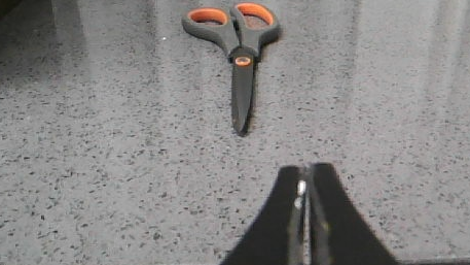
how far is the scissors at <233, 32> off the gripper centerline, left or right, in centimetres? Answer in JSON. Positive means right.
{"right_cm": -5.4}
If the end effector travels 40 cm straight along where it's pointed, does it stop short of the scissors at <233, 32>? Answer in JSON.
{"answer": false}
